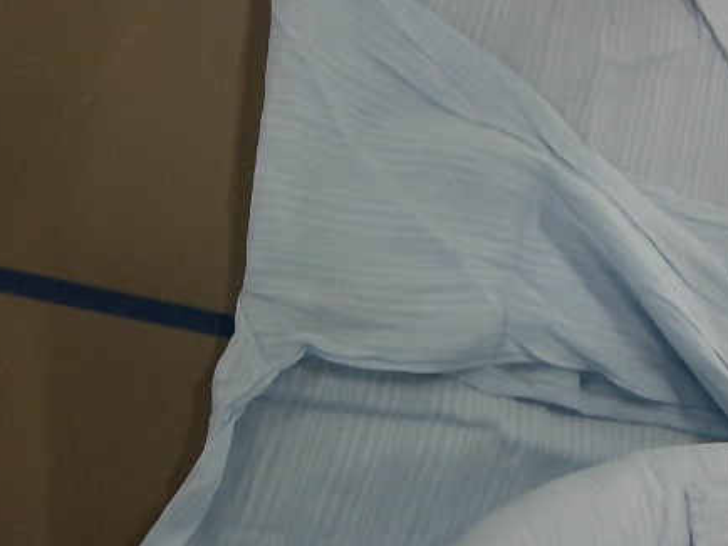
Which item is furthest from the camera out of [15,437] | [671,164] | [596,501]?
[671,164]

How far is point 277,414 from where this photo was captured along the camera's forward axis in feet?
1.094

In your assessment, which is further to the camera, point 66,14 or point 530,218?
point 530,218

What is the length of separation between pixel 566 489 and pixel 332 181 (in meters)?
0.178

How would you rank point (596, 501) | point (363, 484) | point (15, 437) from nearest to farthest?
point (596, 501) → point (15, 437) → point (363, 484)

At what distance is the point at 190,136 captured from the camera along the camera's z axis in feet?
1.133

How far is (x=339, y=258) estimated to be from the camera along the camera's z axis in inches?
13.84

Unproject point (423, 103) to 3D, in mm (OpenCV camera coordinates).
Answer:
(29, -82, 375)

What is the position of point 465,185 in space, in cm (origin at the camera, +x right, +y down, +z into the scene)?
(4.9, -4.2, 37.2)

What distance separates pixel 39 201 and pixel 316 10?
15.1 centimetres

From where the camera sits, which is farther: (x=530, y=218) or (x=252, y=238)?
(x=530, y=218)

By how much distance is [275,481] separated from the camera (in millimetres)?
329

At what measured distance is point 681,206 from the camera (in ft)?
1.311

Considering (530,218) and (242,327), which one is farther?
(530,218)

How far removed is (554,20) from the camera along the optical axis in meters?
0.400

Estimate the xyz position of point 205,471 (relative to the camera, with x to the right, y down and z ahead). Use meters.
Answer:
(-0.063, 0.079, 0.315)

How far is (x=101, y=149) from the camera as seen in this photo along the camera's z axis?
0.335 m

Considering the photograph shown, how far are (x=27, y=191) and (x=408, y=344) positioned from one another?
172mm

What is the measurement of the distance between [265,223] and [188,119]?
0.186 ft

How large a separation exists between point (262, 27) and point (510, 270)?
0.162m

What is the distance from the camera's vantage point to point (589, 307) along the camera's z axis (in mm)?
374

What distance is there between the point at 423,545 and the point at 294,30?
24.0 centimetres

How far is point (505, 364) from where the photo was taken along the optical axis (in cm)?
35.9
